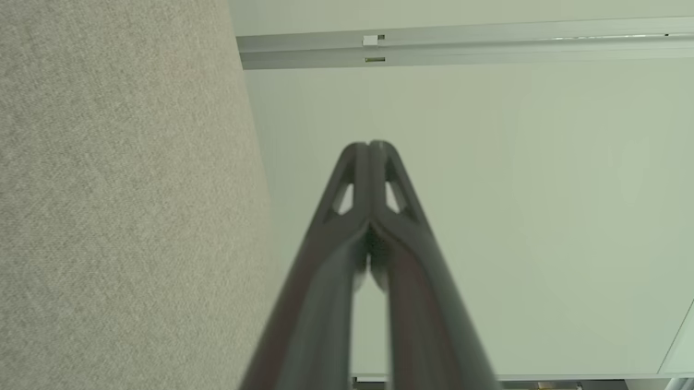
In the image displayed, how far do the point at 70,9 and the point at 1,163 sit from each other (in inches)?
3.00

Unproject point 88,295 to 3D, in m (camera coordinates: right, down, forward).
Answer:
(-0.121, 0.047, 0.220)

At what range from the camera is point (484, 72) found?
0.780m

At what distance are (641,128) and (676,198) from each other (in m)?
0.224

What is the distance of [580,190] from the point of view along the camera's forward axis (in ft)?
3.116

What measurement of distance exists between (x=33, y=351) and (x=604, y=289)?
1249 millimetres

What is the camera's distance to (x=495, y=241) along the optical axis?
105.8 centimetres

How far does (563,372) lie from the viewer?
136.9cm

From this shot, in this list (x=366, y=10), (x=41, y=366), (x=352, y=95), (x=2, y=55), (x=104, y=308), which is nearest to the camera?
(x=2, y=55)

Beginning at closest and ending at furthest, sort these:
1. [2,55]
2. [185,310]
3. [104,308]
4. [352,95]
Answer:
[2,55] < [104,308] < [185,310] < [352,95]

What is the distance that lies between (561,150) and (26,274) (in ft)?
2.964

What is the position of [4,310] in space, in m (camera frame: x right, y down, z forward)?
(-0.129, 0.044, 0.175)

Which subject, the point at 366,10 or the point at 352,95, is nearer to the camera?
the point at 366,10

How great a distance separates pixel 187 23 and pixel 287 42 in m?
0.469

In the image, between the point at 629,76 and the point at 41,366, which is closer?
the point at 41,366

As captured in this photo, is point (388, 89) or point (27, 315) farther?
point (388, 89)

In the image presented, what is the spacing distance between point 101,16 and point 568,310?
1.280 metres

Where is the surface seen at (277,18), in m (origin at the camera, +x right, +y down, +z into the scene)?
(-0.115, -0.296, 0.724)

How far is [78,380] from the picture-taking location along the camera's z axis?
218mm

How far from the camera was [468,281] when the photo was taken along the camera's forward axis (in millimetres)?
1148

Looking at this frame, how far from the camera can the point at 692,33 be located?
712 mm

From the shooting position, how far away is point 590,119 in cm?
83.6

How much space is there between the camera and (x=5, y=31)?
16.2 cm
